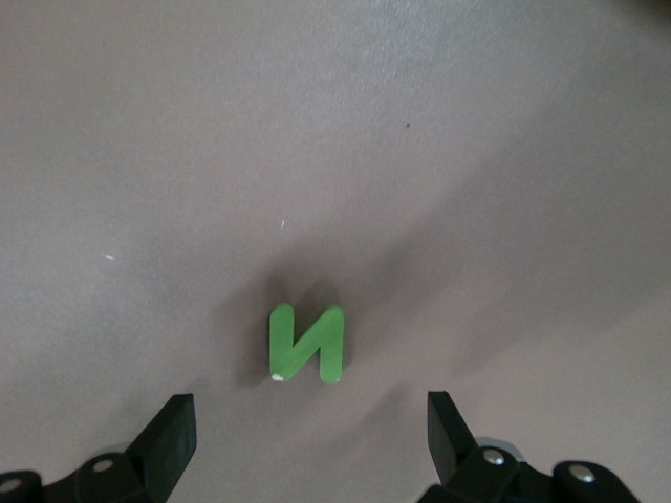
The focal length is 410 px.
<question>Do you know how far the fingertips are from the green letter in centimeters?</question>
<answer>2.7 cm</answer>
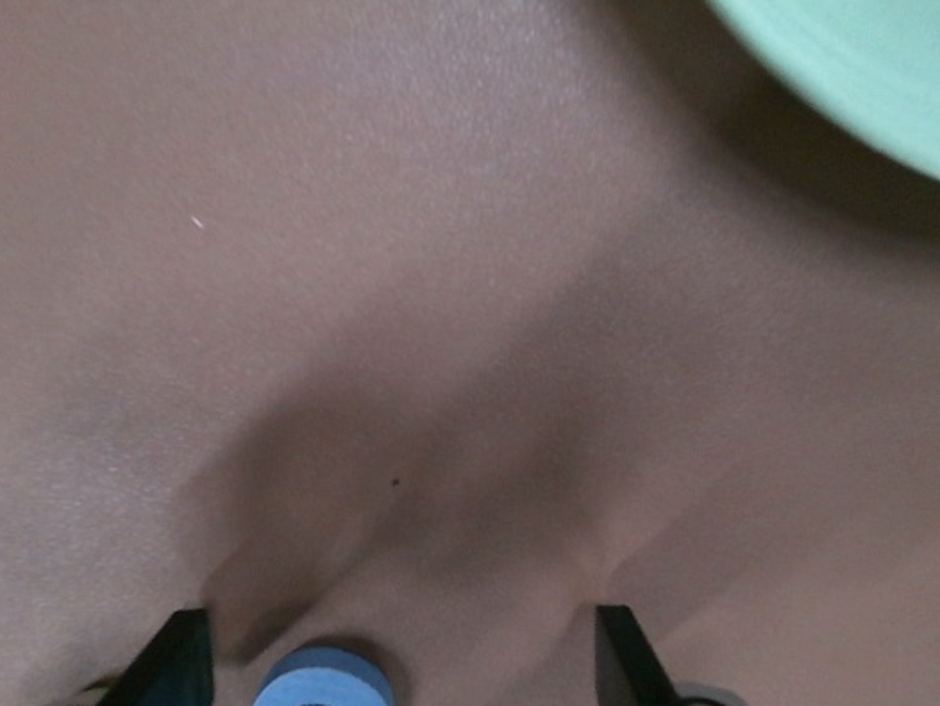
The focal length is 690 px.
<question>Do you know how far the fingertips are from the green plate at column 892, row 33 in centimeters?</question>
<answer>15.5 cm</answer>
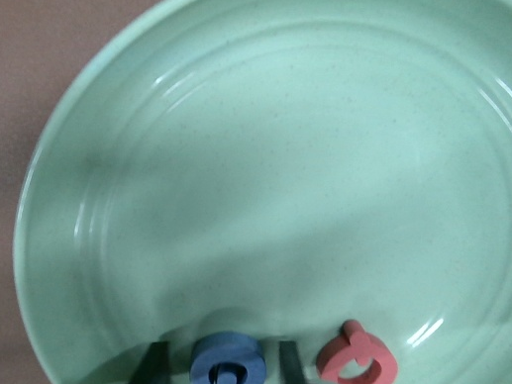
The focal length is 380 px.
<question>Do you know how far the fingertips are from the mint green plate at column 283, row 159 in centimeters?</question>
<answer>9.0 cm</answer>
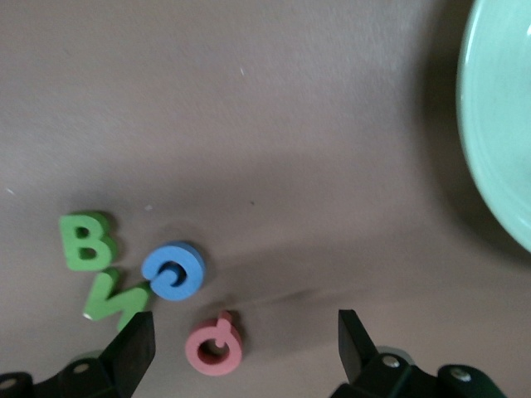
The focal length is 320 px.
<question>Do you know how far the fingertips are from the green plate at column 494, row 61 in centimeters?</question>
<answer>17.0 cm</answer>
